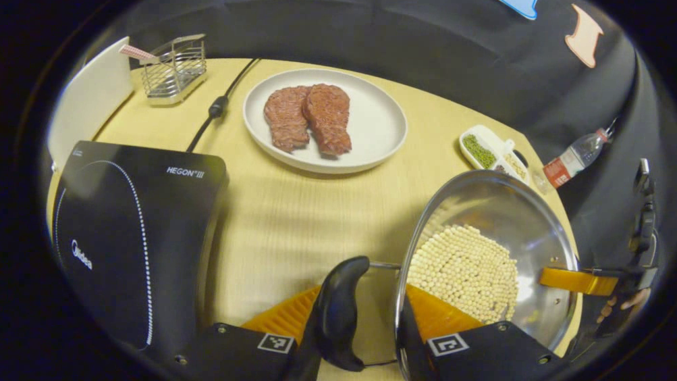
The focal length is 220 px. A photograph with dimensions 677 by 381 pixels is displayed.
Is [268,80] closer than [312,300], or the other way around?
[312,300]

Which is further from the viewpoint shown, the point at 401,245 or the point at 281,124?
the point at 281,124

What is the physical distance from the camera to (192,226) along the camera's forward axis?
0.134 metres

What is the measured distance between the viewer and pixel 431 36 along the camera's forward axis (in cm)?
30.8

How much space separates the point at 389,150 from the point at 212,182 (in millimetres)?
202

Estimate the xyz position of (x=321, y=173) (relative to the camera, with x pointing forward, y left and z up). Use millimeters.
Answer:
(243, 19, 22)

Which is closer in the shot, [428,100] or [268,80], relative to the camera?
[268,80]

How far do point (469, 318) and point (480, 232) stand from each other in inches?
6.96

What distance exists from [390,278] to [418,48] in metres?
0.481

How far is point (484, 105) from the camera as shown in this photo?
451 mm

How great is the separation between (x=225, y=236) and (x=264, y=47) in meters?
0.429

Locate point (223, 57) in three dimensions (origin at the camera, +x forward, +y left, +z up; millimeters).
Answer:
(355, 282, 343)

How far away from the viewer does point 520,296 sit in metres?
0.170

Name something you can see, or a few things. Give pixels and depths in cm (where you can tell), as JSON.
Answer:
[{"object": "black side handle", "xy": [339, 313], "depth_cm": 10.2}, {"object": "glossy black induction cooktop", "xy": [128, 236]}]

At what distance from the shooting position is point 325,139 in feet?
0.788

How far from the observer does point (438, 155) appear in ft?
1.002

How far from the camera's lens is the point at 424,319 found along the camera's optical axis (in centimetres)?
8.8

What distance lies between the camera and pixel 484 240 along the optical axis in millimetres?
215
